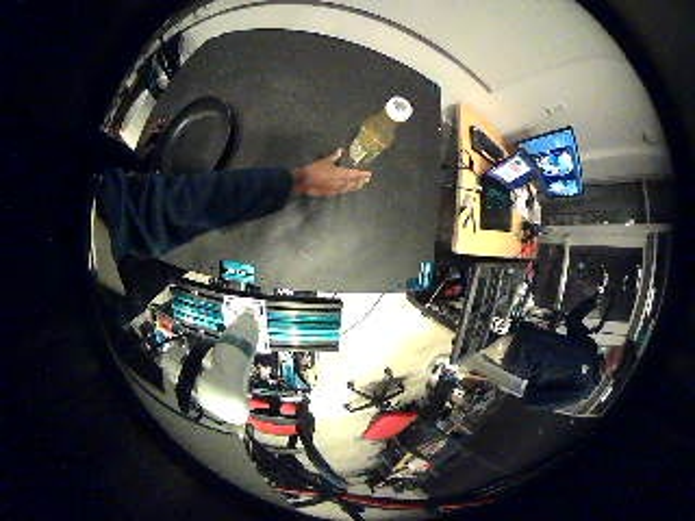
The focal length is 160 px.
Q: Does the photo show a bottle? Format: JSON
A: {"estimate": true}
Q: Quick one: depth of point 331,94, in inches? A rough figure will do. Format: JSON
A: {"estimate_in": 16}
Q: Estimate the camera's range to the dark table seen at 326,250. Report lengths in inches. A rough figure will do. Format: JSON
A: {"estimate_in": 15}
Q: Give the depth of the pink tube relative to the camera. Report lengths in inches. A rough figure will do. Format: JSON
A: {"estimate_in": null}
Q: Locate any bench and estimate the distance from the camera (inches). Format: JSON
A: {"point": [294, 96], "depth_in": 15}
